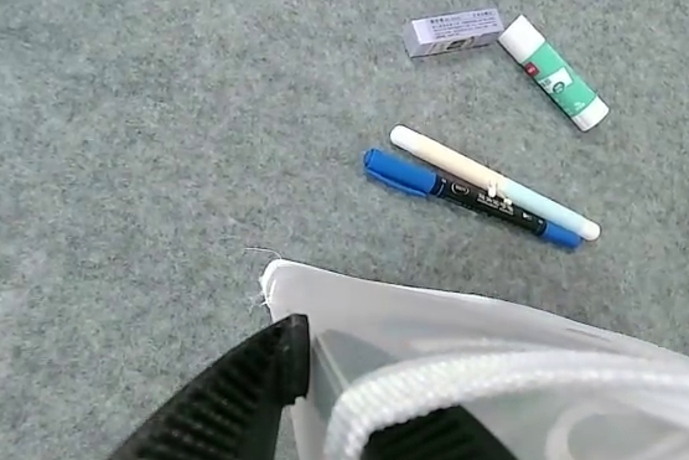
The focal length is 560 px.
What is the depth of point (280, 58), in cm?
27.8
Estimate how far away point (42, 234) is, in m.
0.24
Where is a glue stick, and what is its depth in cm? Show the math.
Location: (522, 40)
Edges: (509, 27), (598, 123)
Size in pixels = √((598 − 509)² + (123 − 27)²) = 131 px
Real size ≈ 7.4 cm
Distance from the camera = focal length × real size / size in pixels = 560 × 7.4 / 131 = 31.6 cm
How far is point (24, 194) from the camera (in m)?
0.24
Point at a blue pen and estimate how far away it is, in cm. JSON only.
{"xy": [405, 176], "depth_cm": 28.6}
